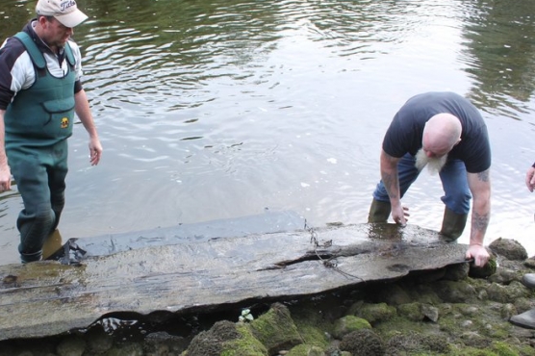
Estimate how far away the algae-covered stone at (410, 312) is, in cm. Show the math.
Opposite edges: (397, 311), (422, 311)
Actual size ≈ 17.9 cm
Size in pixels = 422 - 397 = 25 px
Focal length ≈ 640 px
Depth = focal length · actual size / size in pixels = 640 · 17.9 / 25 = 458.2 cm
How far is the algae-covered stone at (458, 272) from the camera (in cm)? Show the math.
Opposite edges: (444, 275), (469, 269)
Actual size ≈ 20.9 cm
Size in pixels = √((469 - 444)² + (275 - 269)²) = 26 px
Depth = focal length · actual size / size in pixels = 640 · 20.9 / 26 = 514.5 cm
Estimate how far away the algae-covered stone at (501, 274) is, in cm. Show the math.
Opposite edges: (487, 279), (520, 273)
Actual size ≈ 27.3 cm
Size in pixels = √((520 - 487)² + (279 - 273)²) = 34 px
Depth = focal length · actual size / size in pixels = 640 · 27.3 / 34 = 513.9 cm
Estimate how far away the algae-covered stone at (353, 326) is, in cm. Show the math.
Opposite edges: (332, 335), (369, 323)
Actual size ≈ 26.8 cm
Size in pixels = √((369 - 332)² + (335 - 323)²) = 39 px
Depth = focal length · actual size / size in pixels = 640 · 26.8 / 39 = 439.8 cm
